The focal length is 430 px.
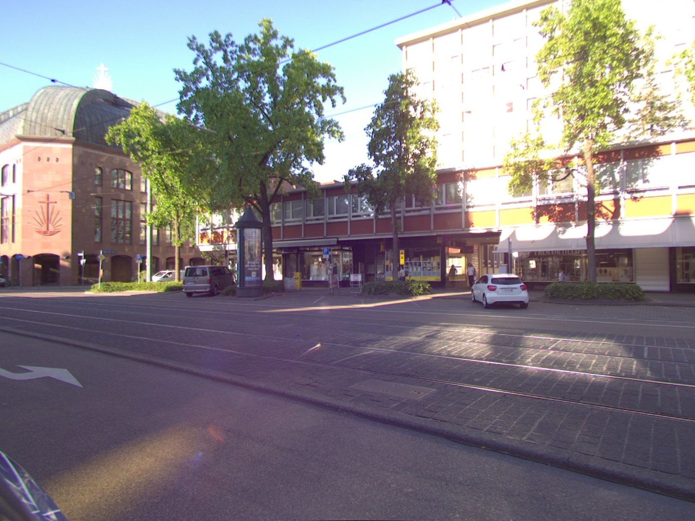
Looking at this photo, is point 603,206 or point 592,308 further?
point 603,206

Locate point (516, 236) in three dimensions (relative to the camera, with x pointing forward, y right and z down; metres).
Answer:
(25.99, 10.29, -1.43)

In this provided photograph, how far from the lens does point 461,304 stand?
20437mm

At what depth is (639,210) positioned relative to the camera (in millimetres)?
22548

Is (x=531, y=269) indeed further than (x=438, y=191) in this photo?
Yes

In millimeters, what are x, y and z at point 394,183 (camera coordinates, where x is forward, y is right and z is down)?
(24035, 2621, -4203)

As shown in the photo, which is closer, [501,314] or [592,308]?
[501,314]

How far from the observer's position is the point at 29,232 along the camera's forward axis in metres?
49.1

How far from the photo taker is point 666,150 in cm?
2188

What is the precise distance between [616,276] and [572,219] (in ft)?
15.4

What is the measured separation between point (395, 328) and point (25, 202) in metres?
54.1

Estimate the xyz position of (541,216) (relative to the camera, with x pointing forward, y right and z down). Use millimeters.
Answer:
(25447, 11533, -2537)

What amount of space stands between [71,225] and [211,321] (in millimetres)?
46953

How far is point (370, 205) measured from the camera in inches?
1272

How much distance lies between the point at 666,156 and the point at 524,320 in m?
15.9

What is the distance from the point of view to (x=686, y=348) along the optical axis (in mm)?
7143

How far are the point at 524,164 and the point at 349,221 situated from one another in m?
15.6

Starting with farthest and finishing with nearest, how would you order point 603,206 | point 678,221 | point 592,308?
point 603,206 → point 678,221 → point 592,308

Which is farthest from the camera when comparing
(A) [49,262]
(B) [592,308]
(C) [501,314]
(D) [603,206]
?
(A) [49,262]

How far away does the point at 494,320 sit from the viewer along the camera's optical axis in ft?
42.9

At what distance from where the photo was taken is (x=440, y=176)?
95.4ft

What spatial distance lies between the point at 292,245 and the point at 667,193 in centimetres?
2567

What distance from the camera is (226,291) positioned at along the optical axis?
27291mm
